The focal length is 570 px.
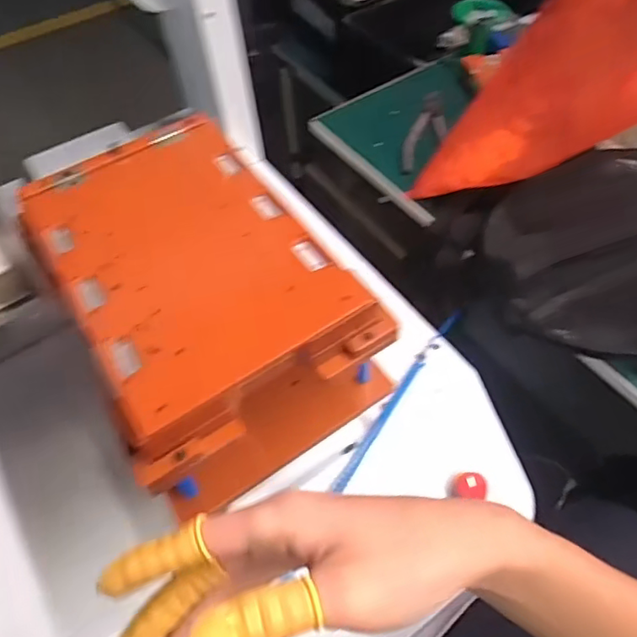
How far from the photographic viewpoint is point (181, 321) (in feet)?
1.189

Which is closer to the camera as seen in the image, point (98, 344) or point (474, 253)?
point (98, 344)

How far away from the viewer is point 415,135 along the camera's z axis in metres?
0.653

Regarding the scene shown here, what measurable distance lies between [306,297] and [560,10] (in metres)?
0.367

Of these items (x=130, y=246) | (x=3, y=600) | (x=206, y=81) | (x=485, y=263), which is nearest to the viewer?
(x=130, y=246)

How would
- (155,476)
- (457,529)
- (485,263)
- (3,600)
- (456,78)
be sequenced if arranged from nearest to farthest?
1. (457,529)
2. (155,476)
3. (3,600)
4. (485,263)
5. (456,78)

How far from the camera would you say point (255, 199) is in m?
0.423

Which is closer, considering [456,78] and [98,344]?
[98,344]

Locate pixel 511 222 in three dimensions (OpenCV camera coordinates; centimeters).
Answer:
(19.2, -9.7, 55.2)

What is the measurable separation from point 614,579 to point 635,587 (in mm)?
14

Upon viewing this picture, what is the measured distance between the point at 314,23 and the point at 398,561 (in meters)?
1.205

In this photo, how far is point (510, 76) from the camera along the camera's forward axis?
1.803 ft

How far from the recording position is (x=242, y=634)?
22.1cm

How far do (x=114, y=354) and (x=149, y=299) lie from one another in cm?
4.2

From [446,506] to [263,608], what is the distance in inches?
3.81

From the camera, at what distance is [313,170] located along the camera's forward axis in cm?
151.0

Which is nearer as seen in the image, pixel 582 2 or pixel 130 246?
pixel 130 246

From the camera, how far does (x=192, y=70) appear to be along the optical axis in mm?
632

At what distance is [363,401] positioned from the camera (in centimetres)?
46.2

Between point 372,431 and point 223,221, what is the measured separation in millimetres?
217

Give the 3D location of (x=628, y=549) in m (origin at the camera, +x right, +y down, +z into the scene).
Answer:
(0.292, 0.216, 0.536)

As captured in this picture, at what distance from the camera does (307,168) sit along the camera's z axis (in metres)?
1.524

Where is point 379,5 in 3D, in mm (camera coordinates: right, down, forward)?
(123, -629, 1096)
